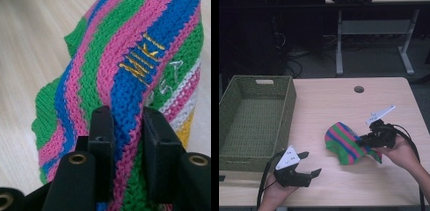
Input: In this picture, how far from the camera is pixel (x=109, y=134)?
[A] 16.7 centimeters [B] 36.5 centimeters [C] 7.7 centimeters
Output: [C]
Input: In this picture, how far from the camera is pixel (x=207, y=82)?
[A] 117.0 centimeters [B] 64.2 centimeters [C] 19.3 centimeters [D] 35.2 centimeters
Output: [C]
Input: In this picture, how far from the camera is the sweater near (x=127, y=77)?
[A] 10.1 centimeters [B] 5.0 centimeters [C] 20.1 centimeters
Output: [A]
